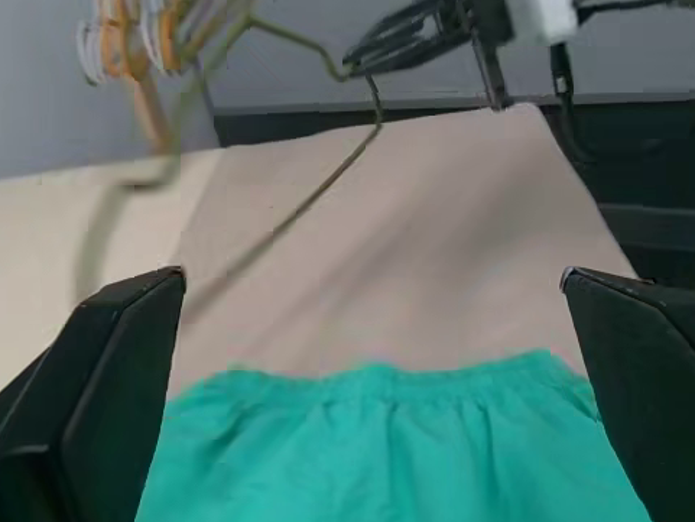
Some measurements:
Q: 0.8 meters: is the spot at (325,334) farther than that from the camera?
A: No
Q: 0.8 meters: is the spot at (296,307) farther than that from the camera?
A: No
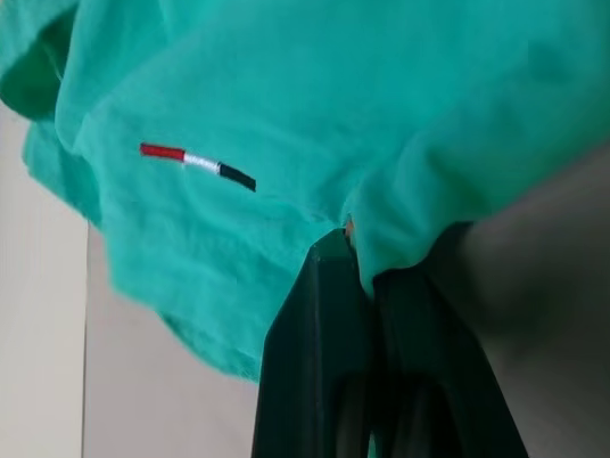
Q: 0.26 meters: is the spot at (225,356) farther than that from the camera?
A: No
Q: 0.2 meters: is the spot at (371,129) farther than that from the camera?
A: No
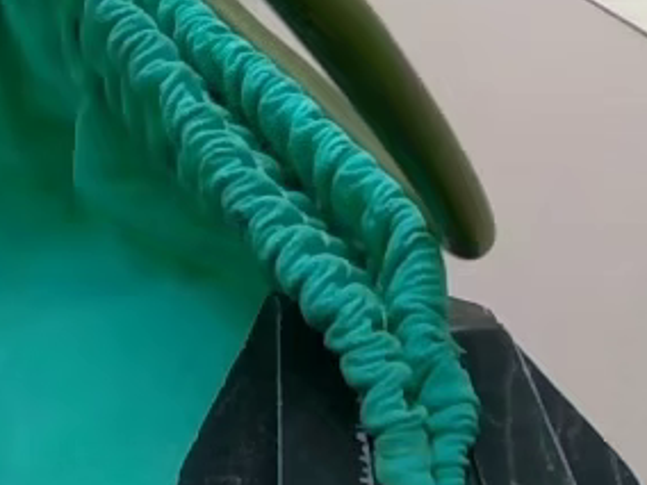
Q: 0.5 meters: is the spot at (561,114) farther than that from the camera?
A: No
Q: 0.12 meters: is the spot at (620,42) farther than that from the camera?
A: Yes
